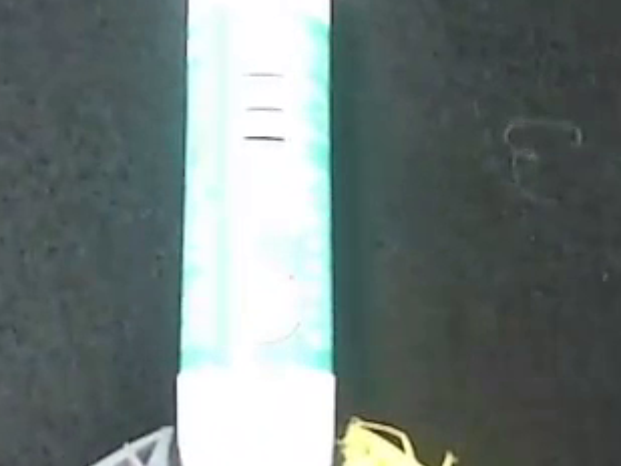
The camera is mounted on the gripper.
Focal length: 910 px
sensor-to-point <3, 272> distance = 12.1 cm
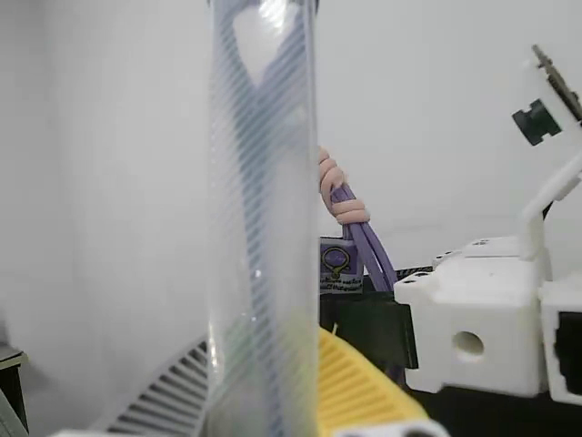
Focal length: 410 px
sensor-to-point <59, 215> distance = 137.2 cm
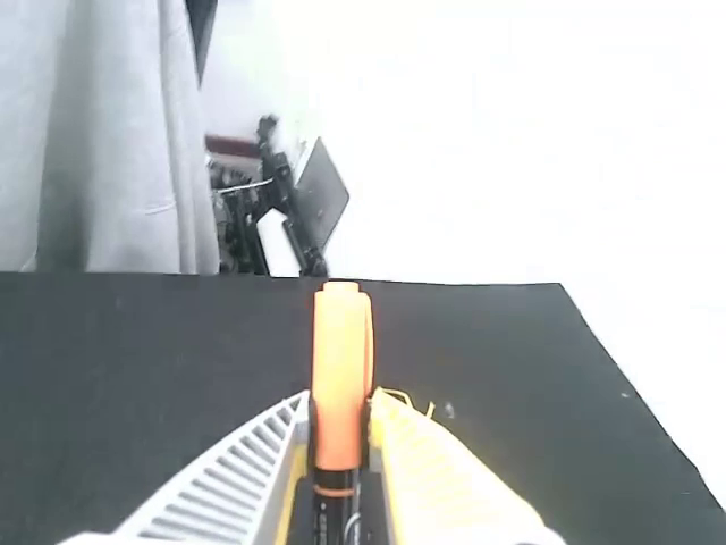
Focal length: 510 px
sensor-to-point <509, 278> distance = 86.2 cm
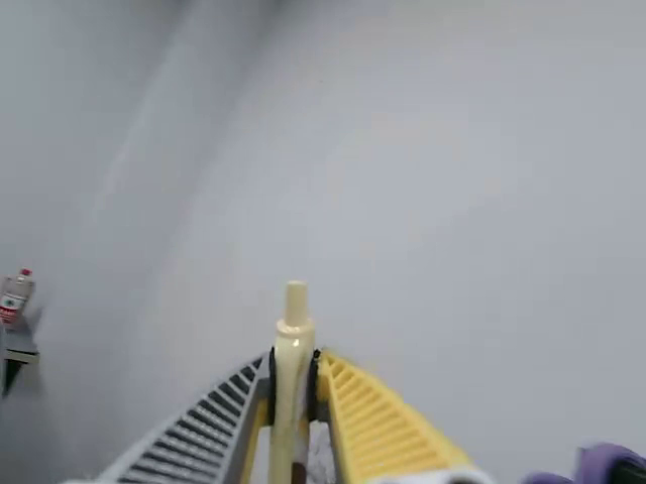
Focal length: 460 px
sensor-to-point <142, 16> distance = 192.8 cm
